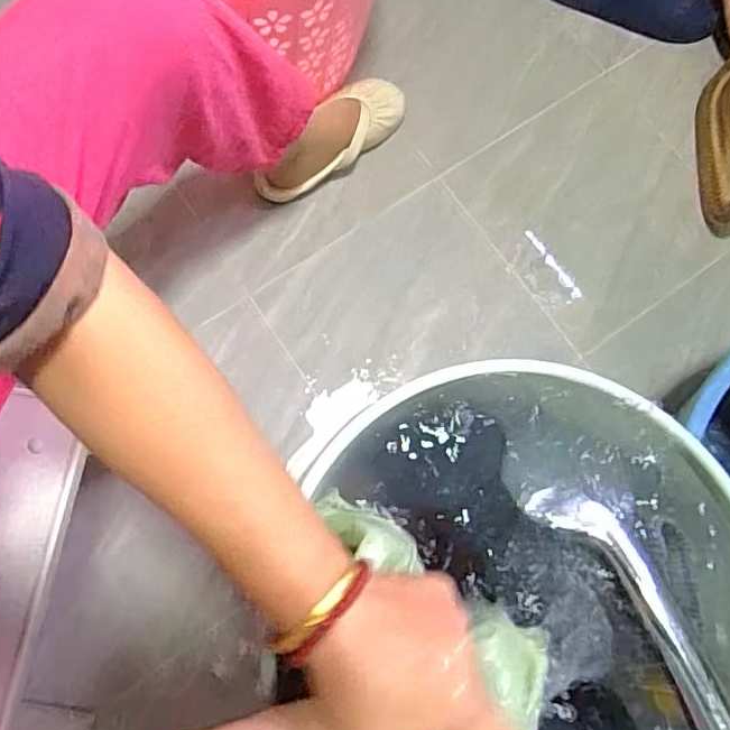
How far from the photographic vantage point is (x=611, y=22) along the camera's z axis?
36.83 inches

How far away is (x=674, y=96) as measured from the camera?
3.041 feet

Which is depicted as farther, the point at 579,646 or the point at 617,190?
the point at 617,190

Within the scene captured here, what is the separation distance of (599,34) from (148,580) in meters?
0.983

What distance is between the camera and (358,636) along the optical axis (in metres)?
0.312

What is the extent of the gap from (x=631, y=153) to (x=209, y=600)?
2.705ft

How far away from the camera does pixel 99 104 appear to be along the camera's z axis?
0.387 metres

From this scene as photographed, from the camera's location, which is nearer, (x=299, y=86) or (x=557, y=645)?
(x=557, y=645)

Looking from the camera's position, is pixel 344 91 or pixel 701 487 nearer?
pixel 701 487

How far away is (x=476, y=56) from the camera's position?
91.9cm

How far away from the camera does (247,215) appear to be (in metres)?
0.818

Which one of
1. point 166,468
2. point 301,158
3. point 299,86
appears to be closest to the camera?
point 166,468

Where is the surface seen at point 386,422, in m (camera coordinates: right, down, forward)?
(0.014, 0.038, 0.446)

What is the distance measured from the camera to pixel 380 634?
12.41 inches

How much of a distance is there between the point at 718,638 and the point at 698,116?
772 millimetres

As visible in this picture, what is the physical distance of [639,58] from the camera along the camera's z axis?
936mm

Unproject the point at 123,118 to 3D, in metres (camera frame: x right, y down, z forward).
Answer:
(-0.162, -0.166, 0.404)

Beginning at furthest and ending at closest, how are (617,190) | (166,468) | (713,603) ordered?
(617,190) > (713,603) > (166,468)

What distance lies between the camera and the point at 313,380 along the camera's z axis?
791 mm

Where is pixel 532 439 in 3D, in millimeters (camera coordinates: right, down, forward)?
(121, 52, 467)

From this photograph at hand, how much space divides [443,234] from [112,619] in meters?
0.618

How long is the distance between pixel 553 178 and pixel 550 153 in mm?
44

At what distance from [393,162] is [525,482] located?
0.557 m
